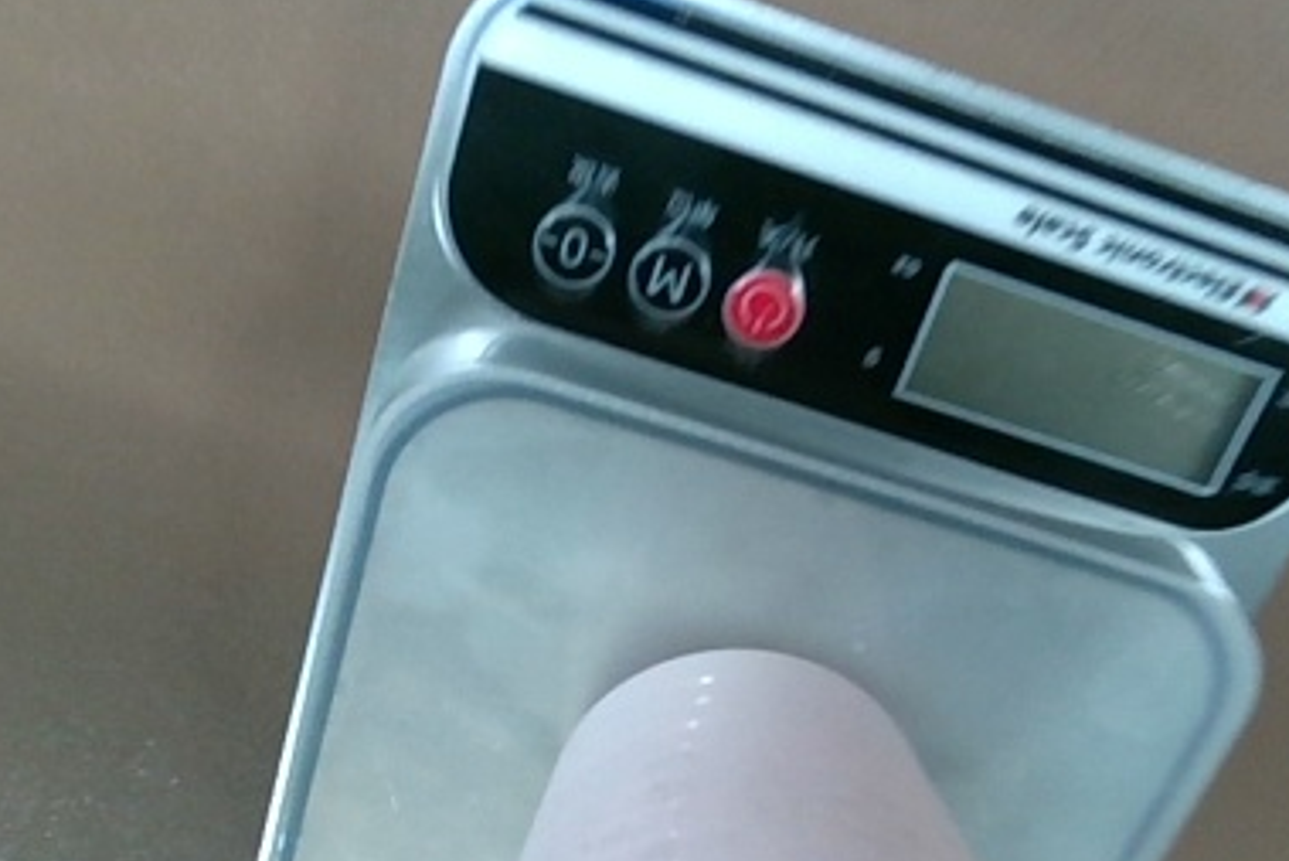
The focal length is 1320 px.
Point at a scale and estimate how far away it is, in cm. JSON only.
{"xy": [433, 556], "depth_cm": 20.3}
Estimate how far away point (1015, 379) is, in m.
0.202
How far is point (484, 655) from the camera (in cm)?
21.1
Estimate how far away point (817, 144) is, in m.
0.187
